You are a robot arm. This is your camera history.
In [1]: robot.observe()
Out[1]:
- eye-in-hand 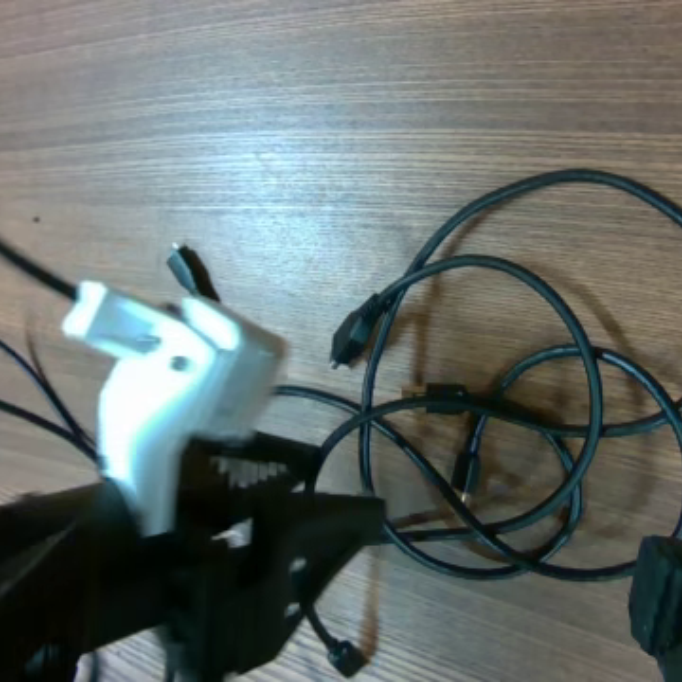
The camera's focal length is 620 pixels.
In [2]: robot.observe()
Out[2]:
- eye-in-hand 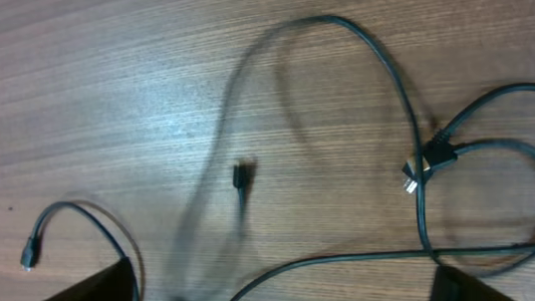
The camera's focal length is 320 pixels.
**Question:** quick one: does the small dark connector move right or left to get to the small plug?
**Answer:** left

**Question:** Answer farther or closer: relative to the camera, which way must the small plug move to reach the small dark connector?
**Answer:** closer

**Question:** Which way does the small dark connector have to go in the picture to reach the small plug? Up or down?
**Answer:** down

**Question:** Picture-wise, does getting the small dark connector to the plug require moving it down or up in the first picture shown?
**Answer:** up

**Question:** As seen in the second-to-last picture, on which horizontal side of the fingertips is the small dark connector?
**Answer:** left

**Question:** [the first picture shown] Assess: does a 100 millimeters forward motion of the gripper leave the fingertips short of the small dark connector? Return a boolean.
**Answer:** true

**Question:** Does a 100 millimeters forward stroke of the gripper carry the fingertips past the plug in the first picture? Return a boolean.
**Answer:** false

